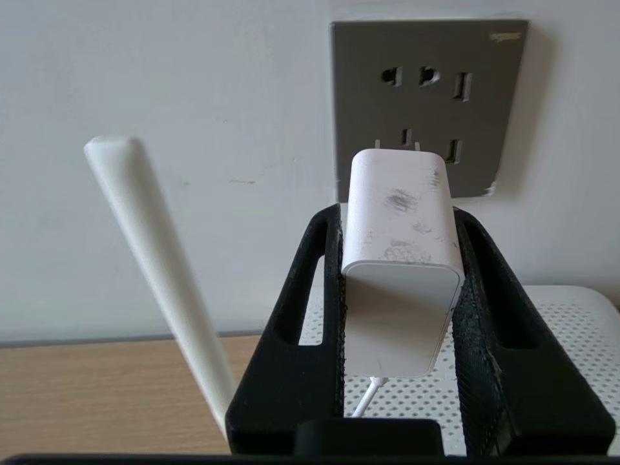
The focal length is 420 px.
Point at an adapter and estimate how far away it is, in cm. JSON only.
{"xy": [401, 258], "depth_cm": 9.3}
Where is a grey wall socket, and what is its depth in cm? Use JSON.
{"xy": [428, 103], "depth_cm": 19.4}
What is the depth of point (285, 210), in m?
0.23
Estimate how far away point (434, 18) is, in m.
0.18
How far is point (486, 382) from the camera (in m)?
0.08
